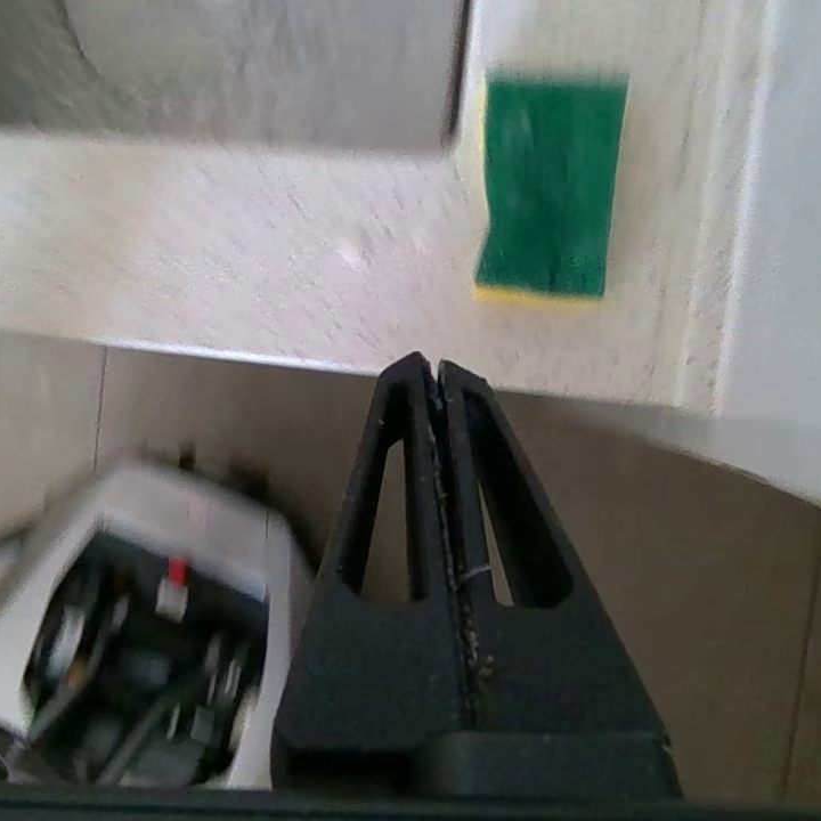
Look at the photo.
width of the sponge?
Around 5.8 cm.

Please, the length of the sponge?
Around 9.8 cm.

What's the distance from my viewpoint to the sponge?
Around 33.0 cm.

